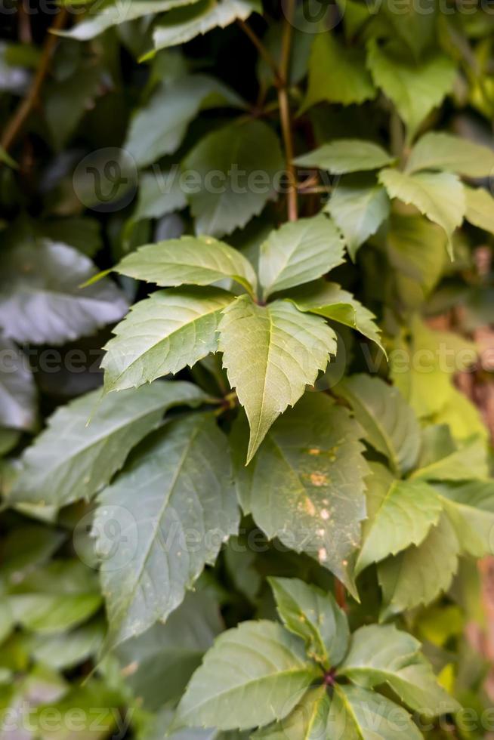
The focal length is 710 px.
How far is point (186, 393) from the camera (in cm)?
38.0
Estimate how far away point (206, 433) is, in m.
0.36
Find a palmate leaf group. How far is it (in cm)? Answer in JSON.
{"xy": [297, 671], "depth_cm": 32.0}
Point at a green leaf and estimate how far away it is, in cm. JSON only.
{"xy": [165, 522], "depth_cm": 33.5}
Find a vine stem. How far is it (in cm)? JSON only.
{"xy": [260, 47], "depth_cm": 40.5}
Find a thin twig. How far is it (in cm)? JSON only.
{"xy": [281, 98], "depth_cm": 42.1}
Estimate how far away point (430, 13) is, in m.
0.42
